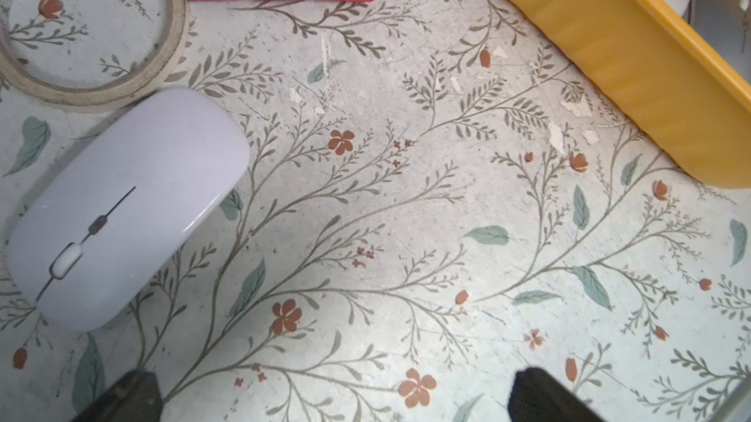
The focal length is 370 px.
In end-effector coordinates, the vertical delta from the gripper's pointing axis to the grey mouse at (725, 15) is 7 centimetres up.
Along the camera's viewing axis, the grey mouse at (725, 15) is 22 centimetres out.
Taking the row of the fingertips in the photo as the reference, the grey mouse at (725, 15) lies above it.
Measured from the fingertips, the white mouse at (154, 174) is 11 centimetres away.
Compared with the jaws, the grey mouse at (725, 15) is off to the right.
